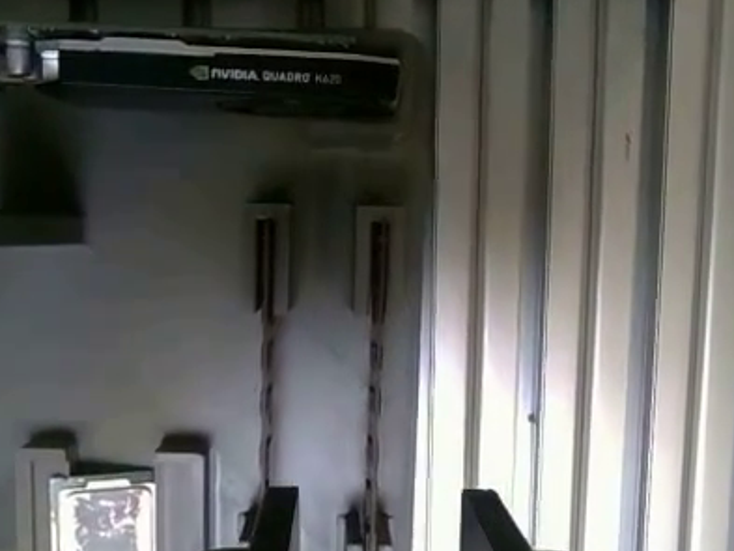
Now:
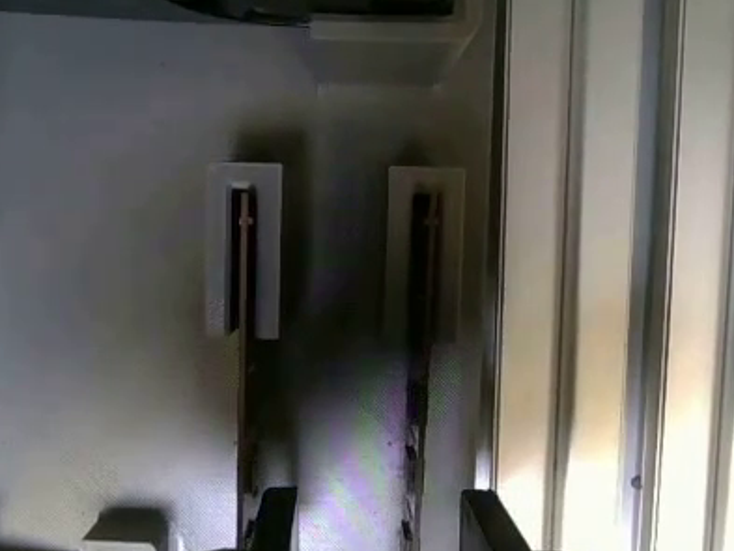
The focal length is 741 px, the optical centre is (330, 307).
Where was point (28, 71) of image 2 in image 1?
[117, 138]
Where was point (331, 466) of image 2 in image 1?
[320, 400]
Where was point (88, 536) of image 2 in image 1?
[158, 450]
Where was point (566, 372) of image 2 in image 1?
[479, 338]
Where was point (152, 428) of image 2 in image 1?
[199, 378]
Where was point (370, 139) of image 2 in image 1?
[346, 183]
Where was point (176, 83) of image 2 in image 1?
[216, 146]
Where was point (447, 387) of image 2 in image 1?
[396, 348]
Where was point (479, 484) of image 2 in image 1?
[421, 415]
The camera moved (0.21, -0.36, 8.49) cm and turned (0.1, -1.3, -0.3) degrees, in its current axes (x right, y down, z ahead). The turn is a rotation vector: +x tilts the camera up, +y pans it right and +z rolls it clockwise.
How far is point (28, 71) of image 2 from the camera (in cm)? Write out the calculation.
In image 1: (117, 138)
Lens distortion: small
With the camera's turn undone = (117, 138) rotated by (-0.1, 1.3, 0.3) degrees = (136, 139)
Disparity in x = 136 - 28 = 108 px
Pixels from centre = 136 - 330 = -194 px
Depth = (focal length × move right - pixels from centre × move ahead) / disparity = (741 × 0.21 - (-194) × 8.49) / 108 = (155.61 - (-1647.06)) / 108 = 1802.67 / 108 = 16.7 cm
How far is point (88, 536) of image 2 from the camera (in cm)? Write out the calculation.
In image 1: (158, 450)
Lens distortion: small
With the camera's turn undone = (158, 450) rotated by (-0.1, 1.3, 0.3) degrees = (175, 450)
Disparity in x = 175 - 88 = 87 px
Pixels from centre = 175 - 330 = -155 px
Depth = (focal length × move right - pixels from centre × move ahead) / disparity = (741 × 0.21 - (-155) × 8.49) / 87 = (155.61 - (-1315.95)) / 87 = 1471.56 / 87 = 16.9 cm
